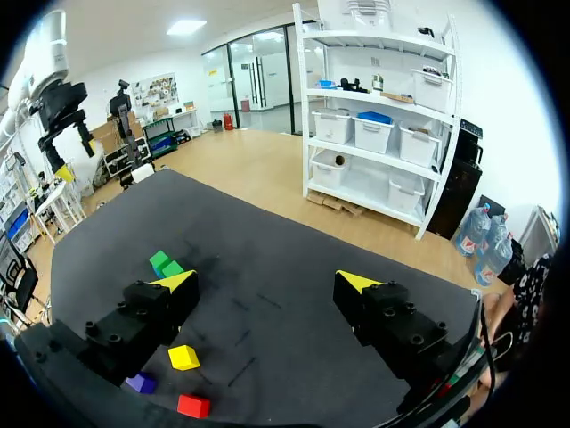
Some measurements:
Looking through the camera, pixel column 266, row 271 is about 32 centimetres away.
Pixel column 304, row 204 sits 164 centimetres from the camera.
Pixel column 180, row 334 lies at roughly 22 centimetres from the camera.
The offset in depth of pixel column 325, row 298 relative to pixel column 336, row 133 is -98 centimetres.
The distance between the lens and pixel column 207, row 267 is 33 centimetres.
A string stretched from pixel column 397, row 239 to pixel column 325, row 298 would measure 128 centimetres.
